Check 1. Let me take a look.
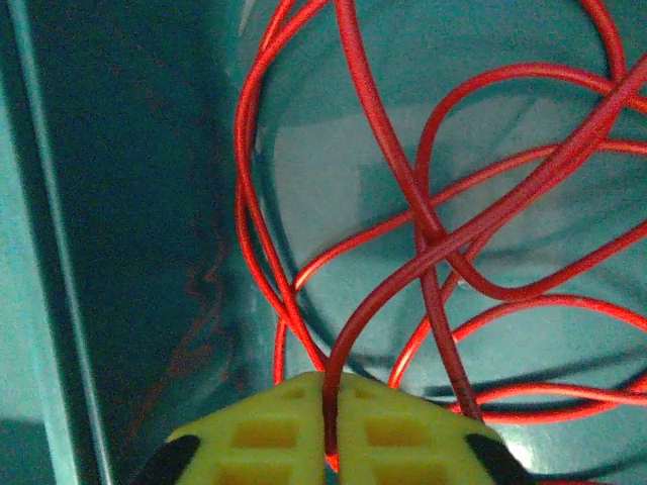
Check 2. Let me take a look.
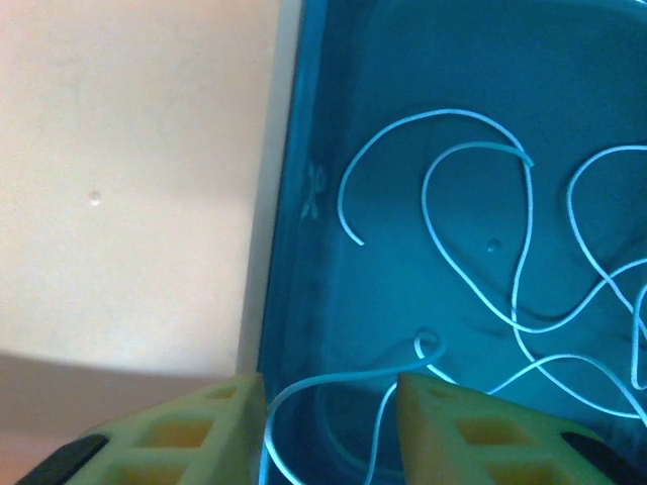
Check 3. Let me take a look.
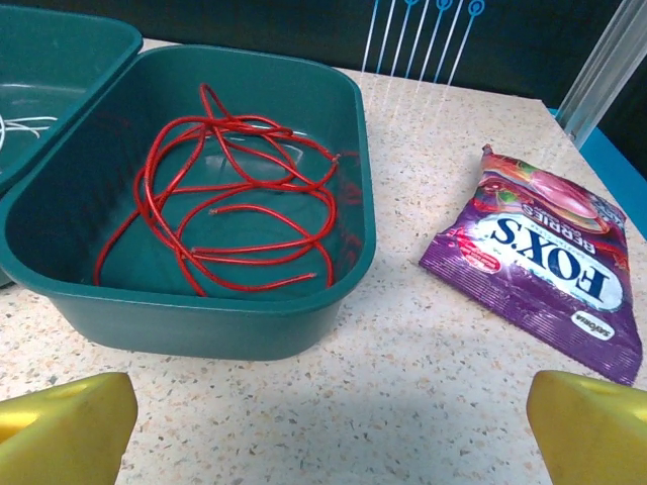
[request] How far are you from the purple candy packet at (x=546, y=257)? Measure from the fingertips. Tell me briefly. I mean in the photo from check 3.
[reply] approx 20.0 cm
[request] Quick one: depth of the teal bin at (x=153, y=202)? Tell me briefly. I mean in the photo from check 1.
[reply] 9.4 cm.
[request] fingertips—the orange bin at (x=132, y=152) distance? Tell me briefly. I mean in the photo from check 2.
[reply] Something like 13.0 cm.
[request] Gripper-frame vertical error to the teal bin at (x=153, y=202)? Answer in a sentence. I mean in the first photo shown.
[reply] I'd say 4.0 cm up.
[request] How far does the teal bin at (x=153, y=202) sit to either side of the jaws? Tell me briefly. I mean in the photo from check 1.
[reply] 4.2 cm to the left, roughly.
